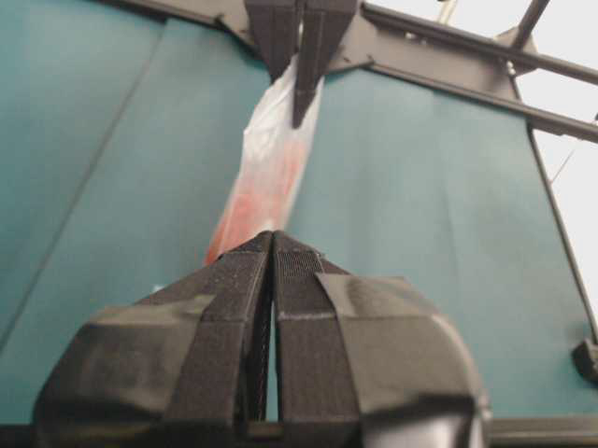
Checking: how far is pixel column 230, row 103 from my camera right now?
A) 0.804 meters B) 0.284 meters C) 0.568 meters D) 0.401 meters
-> C) 0.568 meters
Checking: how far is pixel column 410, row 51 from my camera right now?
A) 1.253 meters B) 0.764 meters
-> B) 0.764 meters
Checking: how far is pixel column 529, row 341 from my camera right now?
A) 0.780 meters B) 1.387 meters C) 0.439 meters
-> C) 0.439 meters
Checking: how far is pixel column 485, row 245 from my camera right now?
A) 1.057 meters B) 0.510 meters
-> B) 0.510 meters
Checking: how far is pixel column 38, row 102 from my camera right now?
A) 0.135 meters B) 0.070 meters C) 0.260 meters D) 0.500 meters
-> D) 0.500 meters
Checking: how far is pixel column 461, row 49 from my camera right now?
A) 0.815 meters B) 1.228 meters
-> A) 0.815 meters
